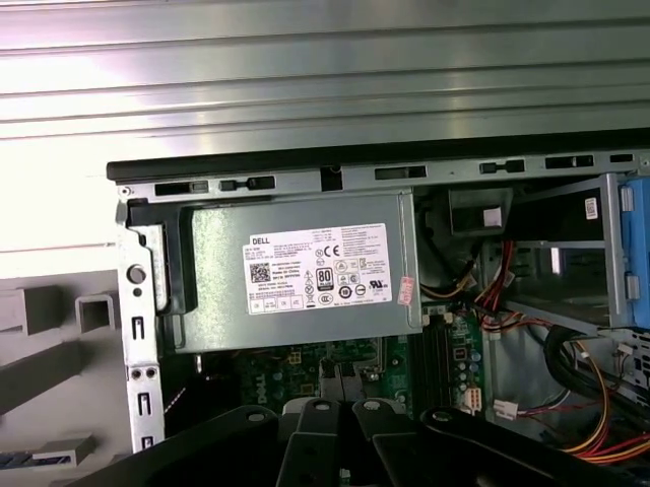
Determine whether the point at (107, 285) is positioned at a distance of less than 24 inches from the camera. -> Yes.
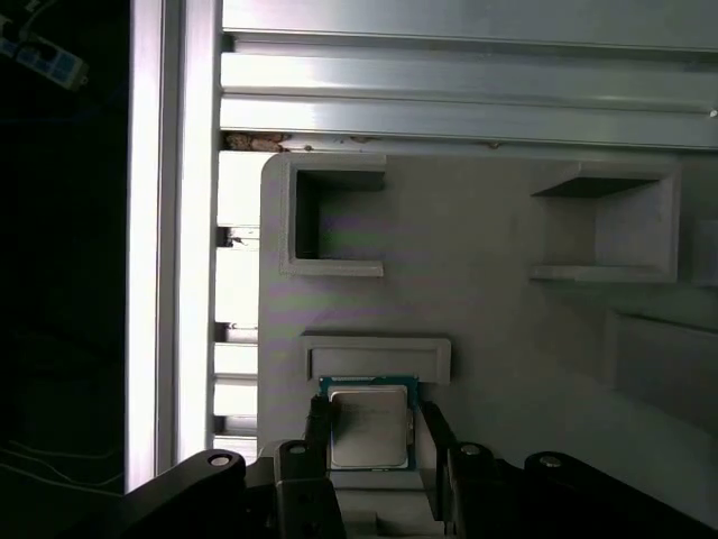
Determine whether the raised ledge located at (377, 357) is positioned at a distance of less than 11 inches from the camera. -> Yes.
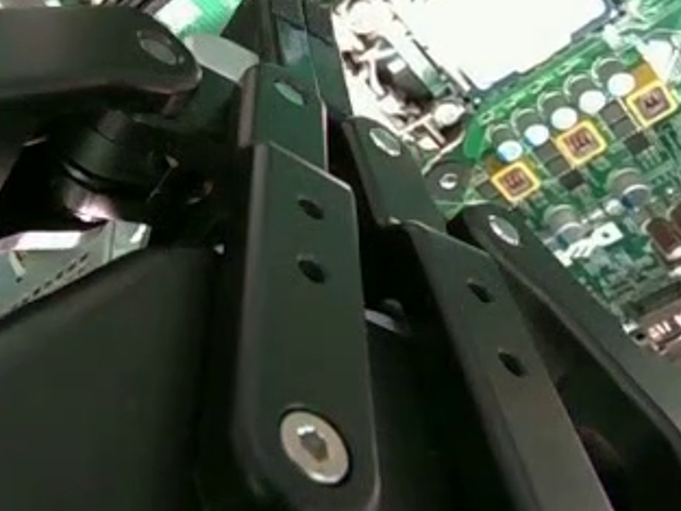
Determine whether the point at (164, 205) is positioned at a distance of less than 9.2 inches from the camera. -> Yes.
